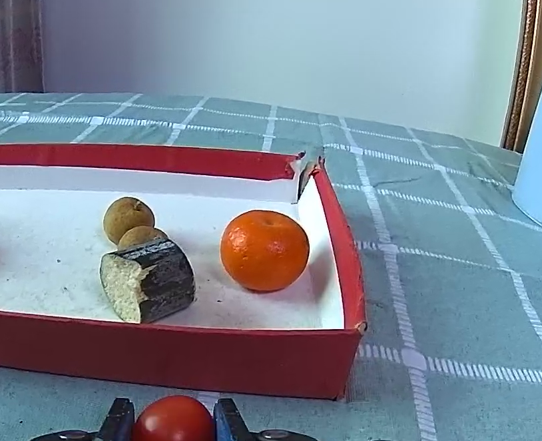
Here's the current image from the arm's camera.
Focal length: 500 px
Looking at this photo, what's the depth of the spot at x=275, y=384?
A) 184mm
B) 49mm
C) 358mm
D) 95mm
A) 184mm
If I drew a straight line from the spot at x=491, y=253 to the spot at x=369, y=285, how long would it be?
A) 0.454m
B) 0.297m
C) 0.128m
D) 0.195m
C) 0.128m
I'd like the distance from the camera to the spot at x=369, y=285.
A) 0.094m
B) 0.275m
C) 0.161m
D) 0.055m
B) 0.275m
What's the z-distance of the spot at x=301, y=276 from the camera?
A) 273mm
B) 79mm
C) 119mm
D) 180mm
A) 273mm
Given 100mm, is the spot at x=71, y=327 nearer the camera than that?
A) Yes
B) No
B) No
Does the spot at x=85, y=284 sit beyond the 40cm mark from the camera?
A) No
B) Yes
A) No
